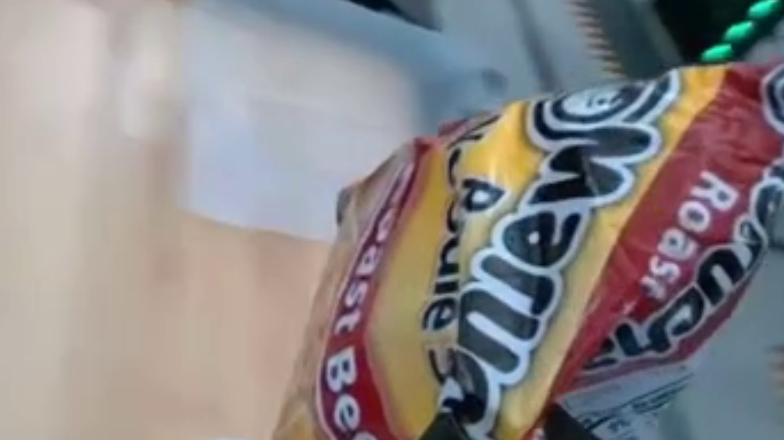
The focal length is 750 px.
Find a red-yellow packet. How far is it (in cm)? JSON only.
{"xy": [551, 246], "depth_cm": 10.1}
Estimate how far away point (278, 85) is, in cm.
51.3
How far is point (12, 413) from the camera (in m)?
0.320
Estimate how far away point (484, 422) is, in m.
0.095
